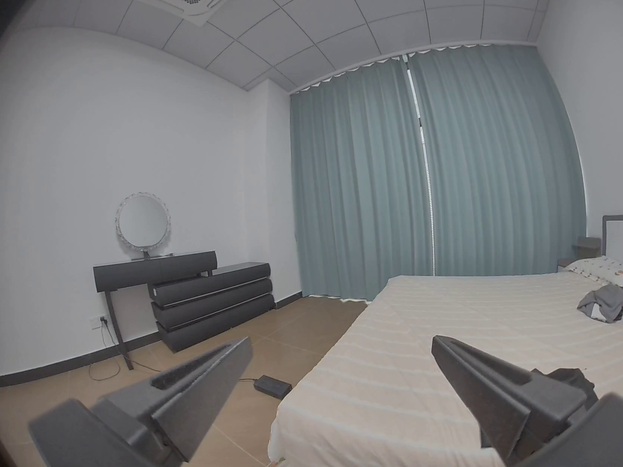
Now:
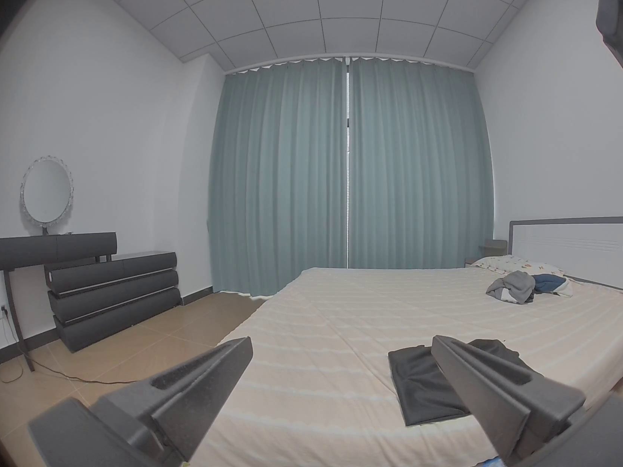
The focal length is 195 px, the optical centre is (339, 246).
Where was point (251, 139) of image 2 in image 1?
[327, 153]
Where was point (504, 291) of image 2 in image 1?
[595, 307]
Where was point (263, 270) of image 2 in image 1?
[350, 276]
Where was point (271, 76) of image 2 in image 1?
[334, 88]
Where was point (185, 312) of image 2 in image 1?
[279, 315]
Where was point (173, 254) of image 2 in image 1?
[267, 265]
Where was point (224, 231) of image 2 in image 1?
[311, 241]
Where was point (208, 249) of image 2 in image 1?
[298, 257]
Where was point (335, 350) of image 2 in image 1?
[427, 371]
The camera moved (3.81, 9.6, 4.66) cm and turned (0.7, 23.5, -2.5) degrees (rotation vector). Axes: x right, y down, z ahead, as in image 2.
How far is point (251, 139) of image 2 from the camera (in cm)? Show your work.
In image 1: (327, 153)
Lens distortion: too large to triangulate
Depth by eye ~ 193.3 cm
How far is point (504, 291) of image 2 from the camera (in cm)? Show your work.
In image 1: (595, 307)
Lens distortion: too large to triangulate
Depth by eye ~ 75.3 cm
